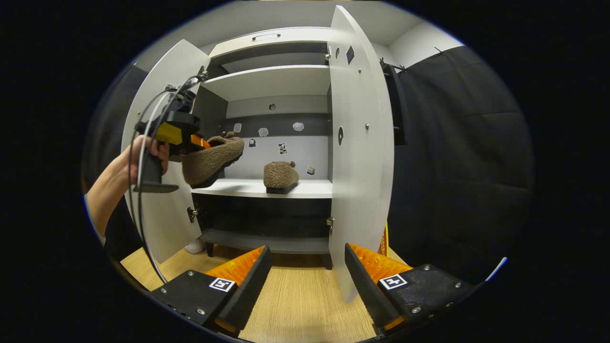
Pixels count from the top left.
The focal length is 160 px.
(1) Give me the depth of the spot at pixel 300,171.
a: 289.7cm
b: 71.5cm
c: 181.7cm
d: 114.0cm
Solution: b: 71.5cm
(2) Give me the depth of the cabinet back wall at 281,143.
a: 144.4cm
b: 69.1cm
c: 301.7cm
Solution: b: 69.1cm
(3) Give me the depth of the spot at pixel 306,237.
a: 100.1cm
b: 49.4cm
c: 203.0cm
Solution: b: 49.4cm
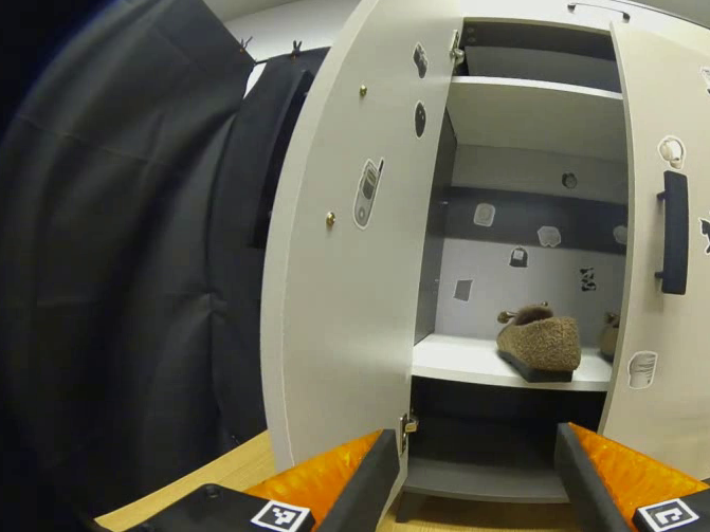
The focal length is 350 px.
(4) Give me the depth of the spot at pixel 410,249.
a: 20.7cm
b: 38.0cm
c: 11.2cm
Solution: b: 38.0cm
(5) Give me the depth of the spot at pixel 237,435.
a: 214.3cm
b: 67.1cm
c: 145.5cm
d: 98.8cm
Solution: d: 98.8cm
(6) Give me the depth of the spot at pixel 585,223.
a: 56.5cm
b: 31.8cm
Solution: a: 56.5cm
